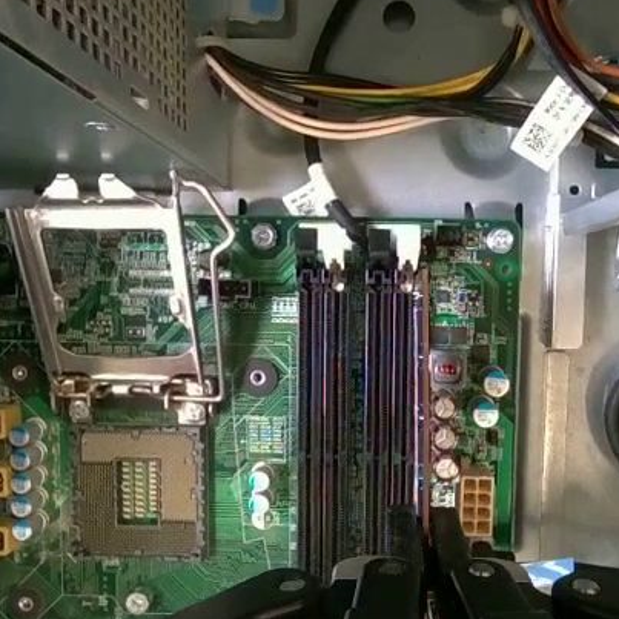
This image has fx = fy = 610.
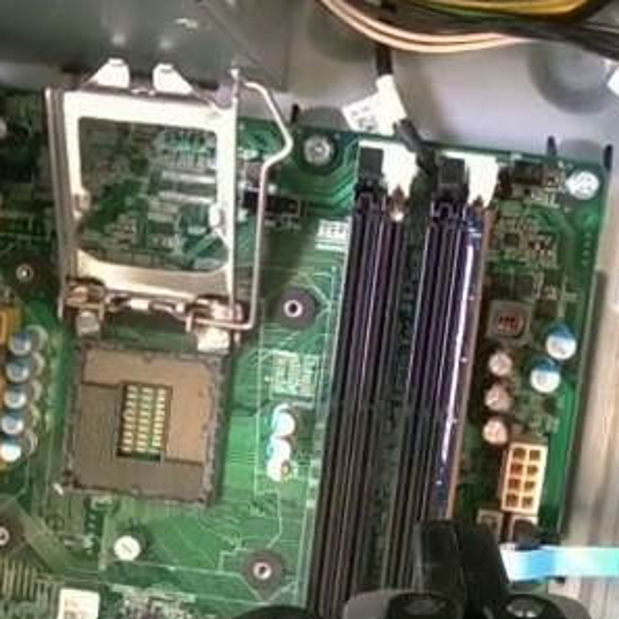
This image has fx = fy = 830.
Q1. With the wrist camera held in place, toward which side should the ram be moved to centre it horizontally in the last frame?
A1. Left.

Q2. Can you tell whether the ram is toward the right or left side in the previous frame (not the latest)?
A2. Right.

